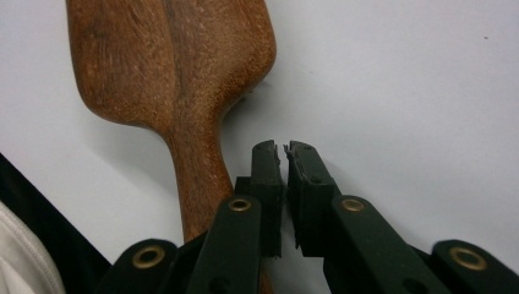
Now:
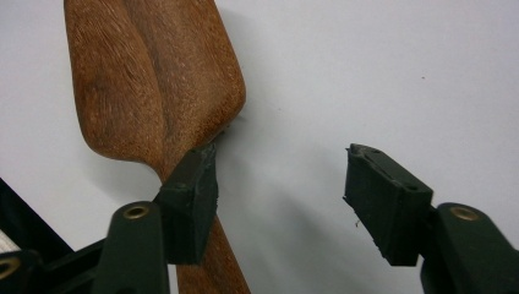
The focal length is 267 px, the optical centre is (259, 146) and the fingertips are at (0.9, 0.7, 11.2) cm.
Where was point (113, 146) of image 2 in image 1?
[114, 106]
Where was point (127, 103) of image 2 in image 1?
[132, 54]
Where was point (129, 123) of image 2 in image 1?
[133, 78]
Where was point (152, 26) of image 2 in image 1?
out of view
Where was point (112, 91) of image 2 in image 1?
[113, 38]
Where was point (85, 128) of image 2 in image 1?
[81, 82]
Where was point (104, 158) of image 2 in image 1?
[103, 121]
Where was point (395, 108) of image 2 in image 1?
[450, 74]
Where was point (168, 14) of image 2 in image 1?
out of view
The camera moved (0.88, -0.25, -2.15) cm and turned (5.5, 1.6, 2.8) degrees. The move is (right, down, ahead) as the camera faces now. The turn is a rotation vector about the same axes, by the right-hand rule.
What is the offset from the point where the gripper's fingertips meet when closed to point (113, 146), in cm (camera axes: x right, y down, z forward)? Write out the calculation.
Match in image 1: (114, 106)
Lens distortion: small
With the camera's turn undone = (114, 106) rotated by (-5.5, -1.6, -2.8) degrees = (104, 139)
Disparity in x = 104 - 113 = -9 px, too small to triangulate
Depth by eye ≈ 11.9 cm
Right of the camera = (x - centre x) × depth / focal length = (113 - 259) × 11.9 / 267 = -6.5 cm
Down from the camera = (y - centre y) × depth / focal length = (146 - 146) × 11.9 / 267 = 0.0 cm
From the fingertips = (right, down, depth) - fingertips = (-6.5, 0.0, 11.9) - (0.9, 0.7, 11.2) = (-7.4, -0.7, 0.7) cm
Between the fingers? no
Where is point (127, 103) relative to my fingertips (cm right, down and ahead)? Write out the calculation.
Match in image 1: (132, 54)
Lens distortion: small
With the camera's turn undone = (132, 54) rotated by (-5.5, -1.6, -2.8) degrees = (123, 87)
Disparity in y = 87 - 103 = -16 px
Pixels from centre = 87 - 146 = -59 px
Depth = (focal length × move down - pixels from centre × move ahead) / disparity = (267 × (-0.25) - (-59) × (-2.15)) / (-16) = (-66.75 - 126.85) / (-16) = -193.6 / (-16) = 12.1 cm
Right of the camera = (x - centre x) × depth / focal length = (127 - 259) × 12.1 / 267 = -6.0 cm
Down from the camera = (y - centre y) × depth / focal length = (103 - 146) × 12.1 / 267 = -1.9 cm
From the fingertips = (right, down, depth) - fingertips = (-6.0, -1.9, 12.1) - (0.9, 0.7, 11.2) = (-6.9, -2.6, 0.9) cm
Between the fingers? no
